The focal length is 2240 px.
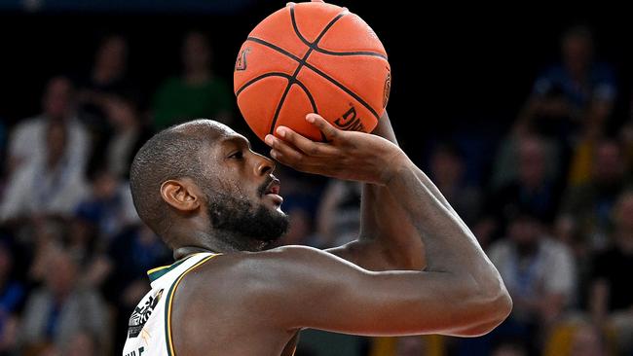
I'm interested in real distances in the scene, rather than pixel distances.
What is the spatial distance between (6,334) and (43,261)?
110 cm

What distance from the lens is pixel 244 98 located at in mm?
8187

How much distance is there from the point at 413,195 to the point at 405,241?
4.16 feet

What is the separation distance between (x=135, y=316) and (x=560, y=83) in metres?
12.2

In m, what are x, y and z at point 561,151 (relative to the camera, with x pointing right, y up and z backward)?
(2.04, 0.22, -18.67)

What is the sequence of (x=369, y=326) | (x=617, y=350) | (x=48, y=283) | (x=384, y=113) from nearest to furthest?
(x=369, y=326) < (x=384, y=113) < (x=617, y=350) < (x=48, y=283)

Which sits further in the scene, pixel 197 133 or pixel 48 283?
pixel 48 283

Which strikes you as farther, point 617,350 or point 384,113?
point 617,350

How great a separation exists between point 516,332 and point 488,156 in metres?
5.16

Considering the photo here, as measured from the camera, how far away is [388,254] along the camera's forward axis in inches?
352

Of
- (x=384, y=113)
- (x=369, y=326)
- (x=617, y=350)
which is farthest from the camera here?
(x=617, y=350)

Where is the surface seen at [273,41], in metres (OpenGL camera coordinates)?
(-0.16, 0.50, -8.11)

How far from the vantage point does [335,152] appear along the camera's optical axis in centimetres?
754

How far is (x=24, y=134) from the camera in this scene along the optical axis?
876 inches

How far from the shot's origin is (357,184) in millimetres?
18516

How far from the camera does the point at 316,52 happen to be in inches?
315

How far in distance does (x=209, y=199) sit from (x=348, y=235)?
1010cm

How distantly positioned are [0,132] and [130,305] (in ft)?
16.8

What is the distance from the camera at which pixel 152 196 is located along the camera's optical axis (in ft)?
26.9

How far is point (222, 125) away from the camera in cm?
835

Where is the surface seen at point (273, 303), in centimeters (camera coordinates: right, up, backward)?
(-14, -41, -733)

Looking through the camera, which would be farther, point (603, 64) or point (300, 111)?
point (603, 64)

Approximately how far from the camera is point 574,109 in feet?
63.4
